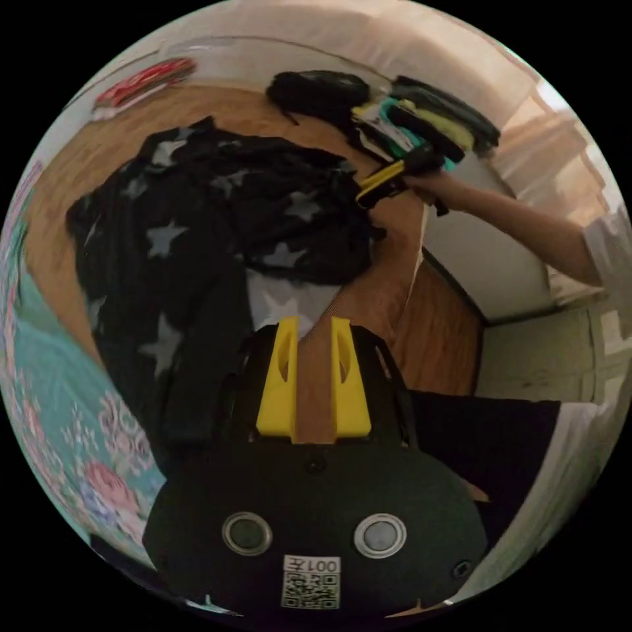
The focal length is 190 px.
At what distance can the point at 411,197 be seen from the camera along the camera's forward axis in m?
0.479

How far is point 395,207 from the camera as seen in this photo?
0.432 m

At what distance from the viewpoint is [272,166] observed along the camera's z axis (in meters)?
0.298
